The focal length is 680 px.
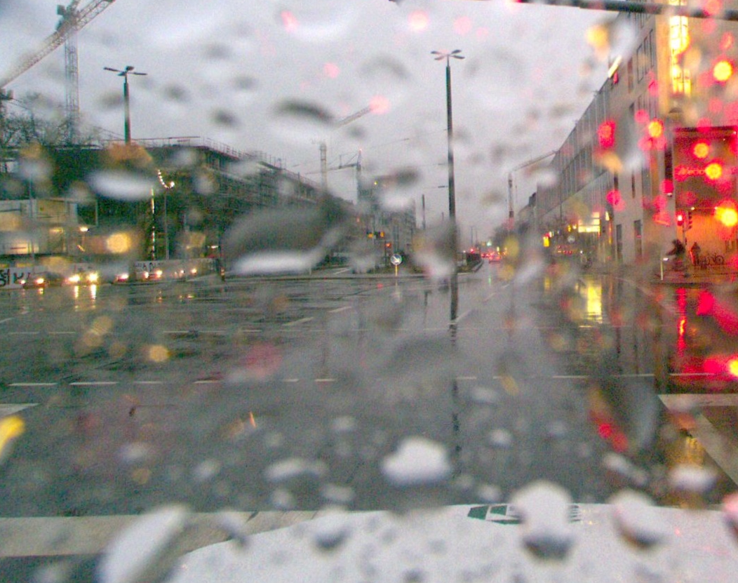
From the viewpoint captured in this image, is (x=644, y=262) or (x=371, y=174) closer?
(x=371, y=174)

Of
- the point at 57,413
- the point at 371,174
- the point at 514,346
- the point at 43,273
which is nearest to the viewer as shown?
the point at 57,413

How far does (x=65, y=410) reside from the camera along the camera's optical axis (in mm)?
7512

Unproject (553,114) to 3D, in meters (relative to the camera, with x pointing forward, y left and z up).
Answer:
(53.48, -15.46, 14.45)

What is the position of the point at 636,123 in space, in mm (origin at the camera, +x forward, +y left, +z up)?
(48104, -20492, 12612)

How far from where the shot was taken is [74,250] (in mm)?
80286

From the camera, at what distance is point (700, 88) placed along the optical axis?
983 cm

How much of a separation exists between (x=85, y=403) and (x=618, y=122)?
5561 cm

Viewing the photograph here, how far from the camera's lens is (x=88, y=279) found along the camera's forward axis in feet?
200

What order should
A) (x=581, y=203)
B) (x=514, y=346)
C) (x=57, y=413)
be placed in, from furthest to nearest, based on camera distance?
(x=581, y=203) → (x=514, y=346) → (x=57, y=413)

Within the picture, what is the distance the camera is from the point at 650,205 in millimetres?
46154

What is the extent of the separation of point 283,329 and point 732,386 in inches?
347

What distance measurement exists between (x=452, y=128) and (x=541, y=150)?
12371 mm

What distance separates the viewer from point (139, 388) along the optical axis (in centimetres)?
828

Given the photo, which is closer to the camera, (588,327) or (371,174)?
(371,174)

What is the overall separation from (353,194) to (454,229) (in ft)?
28.7

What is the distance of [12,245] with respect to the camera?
2967 inches

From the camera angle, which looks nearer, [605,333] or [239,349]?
[239,349]

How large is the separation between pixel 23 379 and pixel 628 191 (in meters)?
50.8

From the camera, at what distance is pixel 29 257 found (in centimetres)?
6814

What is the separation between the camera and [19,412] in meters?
7.51

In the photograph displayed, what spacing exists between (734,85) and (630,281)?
1821 inches

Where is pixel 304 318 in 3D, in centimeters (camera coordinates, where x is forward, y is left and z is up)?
(1570, 122, -54)
